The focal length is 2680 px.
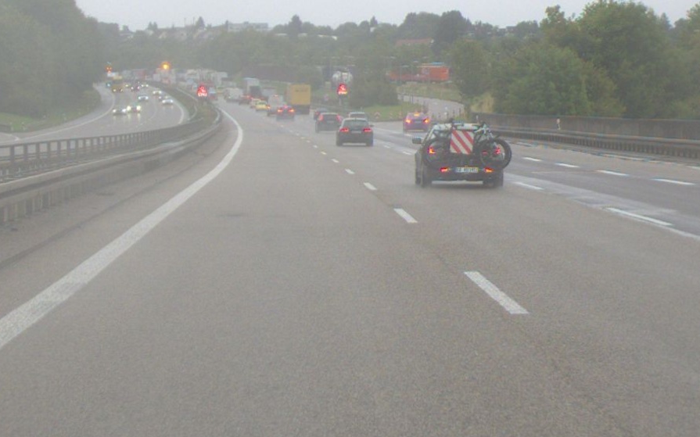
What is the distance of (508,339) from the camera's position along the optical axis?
19.1 m

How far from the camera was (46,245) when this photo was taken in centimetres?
3135

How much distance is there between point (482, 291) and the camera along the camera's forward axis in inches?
968

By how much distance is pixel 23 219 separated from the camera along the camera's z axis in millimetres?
36163

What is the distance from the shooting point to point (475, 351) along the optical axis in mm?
18311
